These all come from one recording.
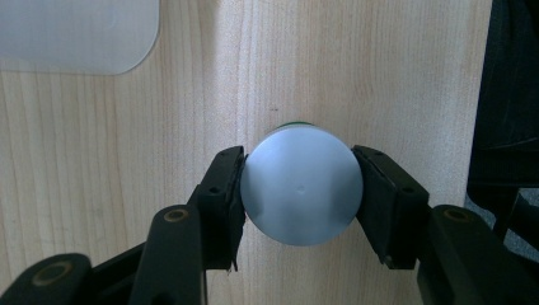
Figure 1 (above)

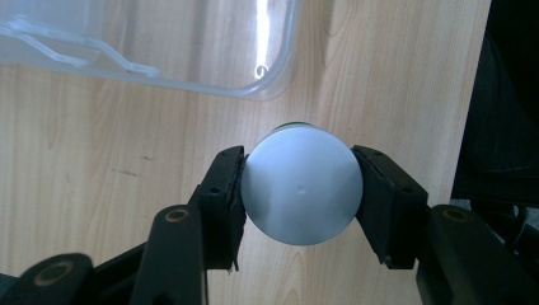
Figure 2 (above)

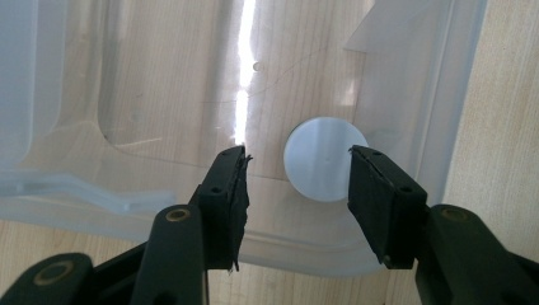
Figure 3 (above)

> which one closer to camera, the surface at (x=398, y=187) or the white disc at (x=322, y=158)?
the surface at (x=398, y=187)
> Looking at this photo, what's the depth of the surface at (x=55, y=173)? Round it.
20 cm
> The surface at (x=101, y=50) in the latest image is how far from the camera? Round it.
18 cm
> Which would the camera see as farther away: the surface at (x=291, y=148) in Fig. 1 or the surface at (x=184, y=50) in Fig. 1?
the surface at (x=184, y=50) in Fig. 1
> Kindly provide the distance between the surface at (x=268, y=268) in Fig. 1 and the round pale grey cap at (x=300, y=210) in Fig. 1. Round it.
8 cm
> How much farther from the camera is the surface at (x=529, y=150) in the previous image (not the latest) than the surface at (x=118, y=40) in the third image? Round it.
16 cm
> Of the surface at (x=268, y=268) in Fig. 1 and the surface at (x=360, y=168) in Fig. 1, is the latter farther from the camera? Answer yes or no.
no
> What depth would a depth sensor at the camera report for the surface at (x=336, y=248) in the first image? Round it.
15 cm
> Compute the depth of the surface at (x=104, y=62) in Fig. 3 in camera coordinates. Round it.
19 cm
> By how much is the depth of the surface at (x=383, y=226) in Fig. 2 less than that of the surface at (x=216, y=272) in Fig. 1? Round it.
8 cm
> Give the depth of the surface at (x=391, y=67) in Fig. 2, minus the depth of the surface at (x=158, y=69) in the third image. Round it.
6 cm
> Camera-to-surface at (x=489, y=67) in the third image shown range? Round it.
17 cm
